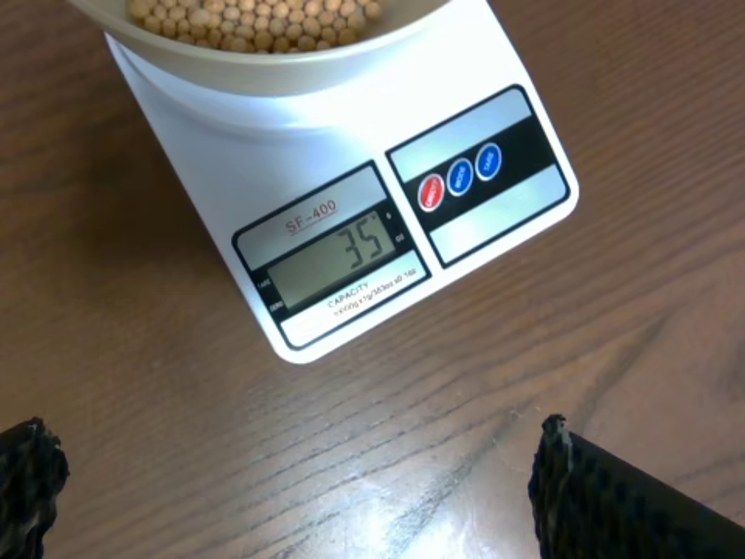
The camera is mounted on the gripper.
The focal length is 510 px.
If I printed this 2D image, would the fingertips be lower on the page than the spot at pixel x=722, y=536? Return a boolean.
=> false
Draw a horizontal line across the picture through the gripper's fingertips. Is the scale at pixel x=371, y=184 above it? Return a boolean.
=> true
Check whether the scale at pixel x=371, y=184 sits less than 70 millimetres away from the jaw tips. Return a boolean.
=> false
